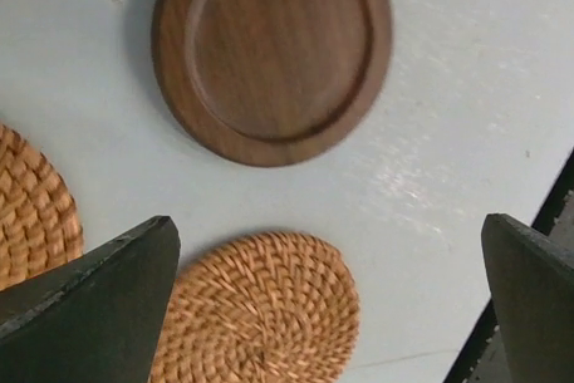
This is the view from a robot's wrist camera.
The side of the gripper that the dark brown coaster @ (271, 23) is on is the left.
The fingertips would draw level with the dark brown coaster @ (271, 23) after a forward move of 2.8 inches.
